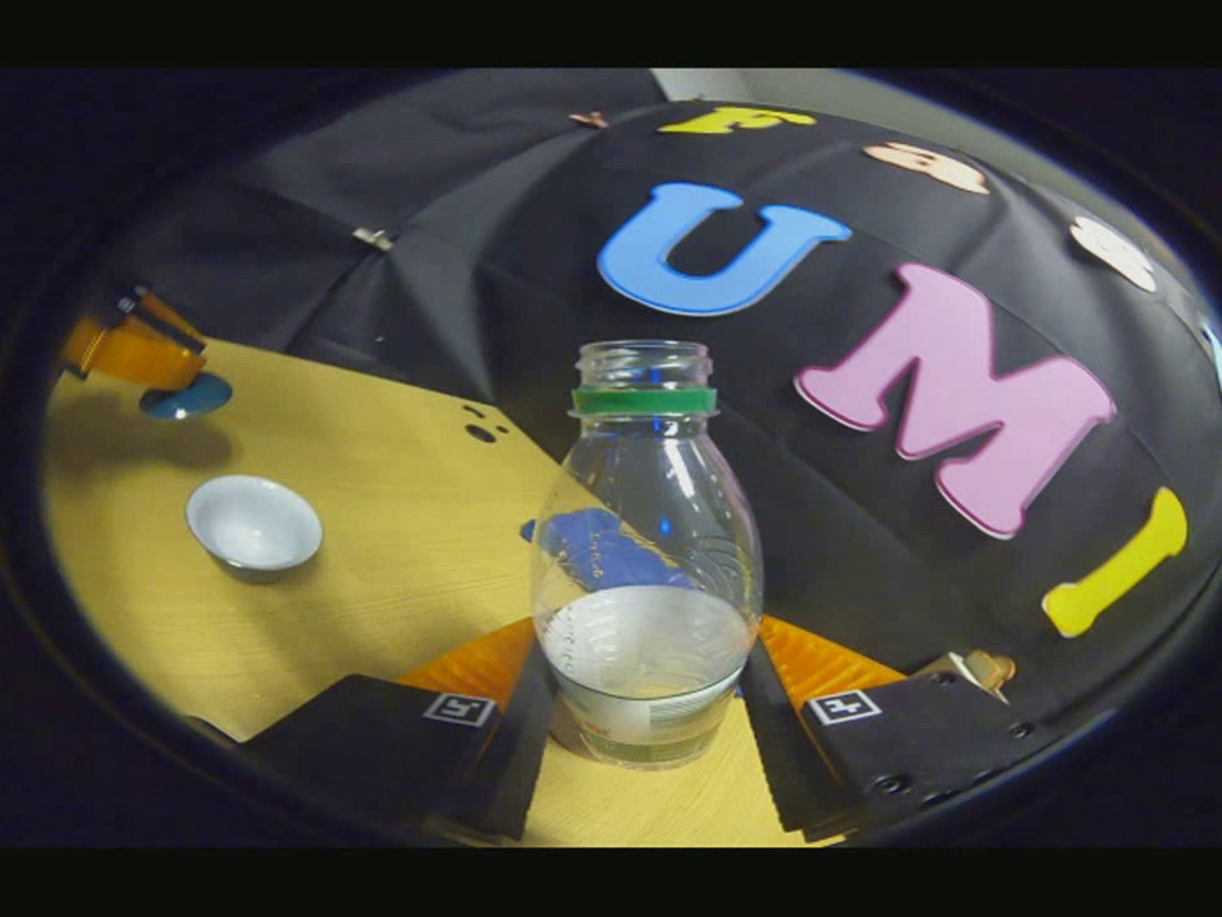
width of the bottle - 57 mm
